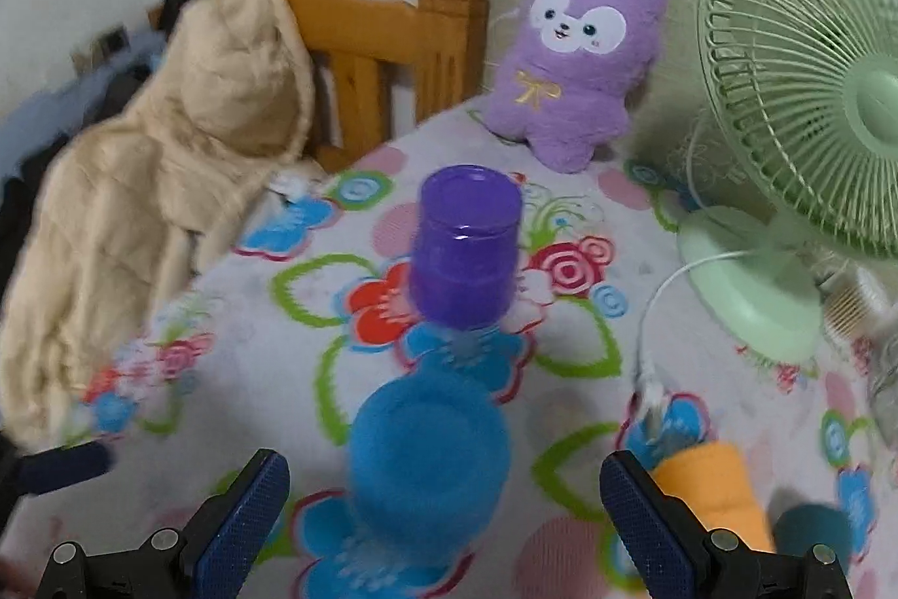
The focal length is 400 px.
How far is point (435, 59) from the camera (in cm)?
37.4
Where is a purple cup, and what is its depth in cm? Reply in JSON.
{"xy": [470, 209], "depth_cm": 18.5}
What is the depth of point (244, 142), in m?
0.493
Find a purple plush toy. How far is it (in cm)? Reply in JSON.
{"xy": [590, 40], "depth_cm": 24.4}
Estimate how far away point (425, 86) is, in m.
0.416
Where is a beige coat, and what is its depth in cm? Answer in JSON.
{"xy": [154, 191], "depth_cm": 36.4}
